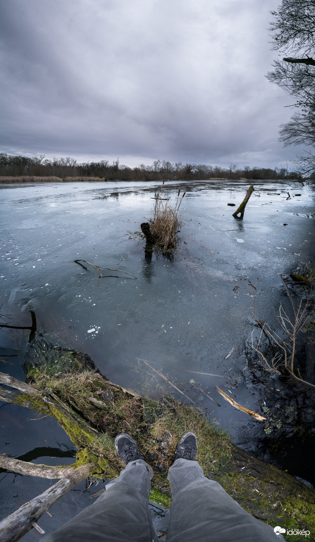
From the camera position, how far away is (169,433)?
2.09 metres

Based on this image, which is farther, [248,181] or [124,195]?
[248,181]

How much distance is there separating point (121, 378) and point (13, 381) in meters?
1.19

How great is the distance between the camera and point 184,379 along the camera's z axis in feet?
8.70

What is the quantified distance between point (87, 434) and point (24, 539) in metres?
0.84

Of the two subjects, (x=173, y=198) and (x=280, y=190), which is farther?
(x=280, y=190)

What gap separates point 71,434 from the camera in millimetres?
2104

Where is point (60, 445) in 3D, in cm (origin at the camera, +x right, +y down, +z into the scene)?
(-106, 189, 220)

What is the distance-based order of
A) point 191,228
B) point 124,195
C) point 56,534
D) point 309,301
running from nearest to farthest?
point 56,534 < point 309,301 < point 191,228 < point 124,195

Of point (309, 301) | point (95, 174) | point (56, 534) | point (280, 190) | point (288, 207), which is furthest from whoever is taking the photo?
point (95, 174)

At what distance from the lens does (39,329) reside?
127 inches

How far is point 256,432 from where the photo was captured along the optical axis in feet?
7.33

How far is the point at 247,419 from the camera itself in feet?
7.58

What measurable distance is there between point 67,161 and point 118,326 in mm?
55612

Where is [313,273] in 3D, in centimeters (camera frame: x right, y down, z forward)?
(364, 7, 473)

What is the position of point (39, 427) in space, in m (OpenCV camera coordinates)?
(-1.33, 1.78, 2.29)

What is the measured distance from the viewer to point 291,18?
30.3 ft

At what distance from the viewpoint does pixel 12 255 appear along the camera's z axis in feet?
17.9

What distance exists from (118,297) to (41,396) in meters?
2.00

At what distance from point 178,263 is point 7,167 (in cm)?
4073

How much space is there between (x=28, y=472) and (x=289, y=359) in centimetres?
319

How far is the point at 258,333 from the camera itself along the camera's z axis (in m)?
3.25

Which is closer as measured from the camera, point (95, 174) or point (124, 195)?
point (124, 195)
